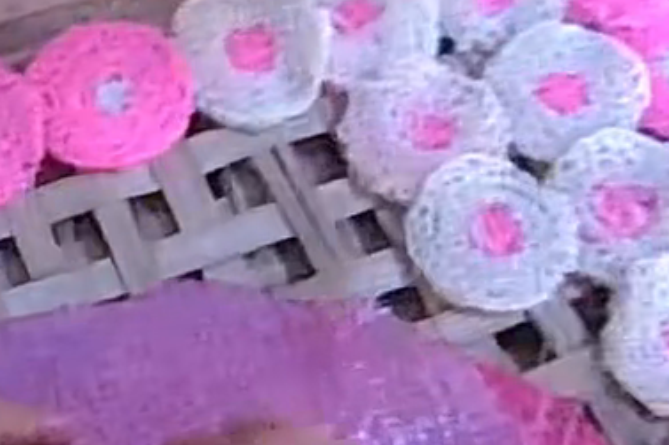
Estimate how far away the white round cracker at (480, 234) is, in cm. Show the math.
Endpoints: (404, 236), (579, 237)
Real size ≈ 8.3 cm
Apparent size = √((579 - 404)² + (237 - 236)²) = 175 px
Focal length ≈ 1240 px
Distance = focal length · real size / apparent size = 1240 · 8.3 / 175 = 58.8 cm
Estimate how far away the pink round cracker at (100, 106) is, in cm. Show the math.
Endpoints: (29, 83), (194, 83)
Real size ≈ 8.1 cm
Apparent size = 194 - 29 = 165 px
Distance = focal length · real size / apparent size = 1240 · 8.1 / 165 = 60.9 cm
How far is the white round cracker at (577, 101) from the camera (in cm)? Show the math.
Endpoints: (504, 114), (642, 62)
Real size ≈ 7.4 cm
Apparent size = √((642 - 504)² + (114 - 62)²) = 147 px
Distance = focal length · real size / apparent size = 1240 · 7.4 / 147 = 62.4 cm
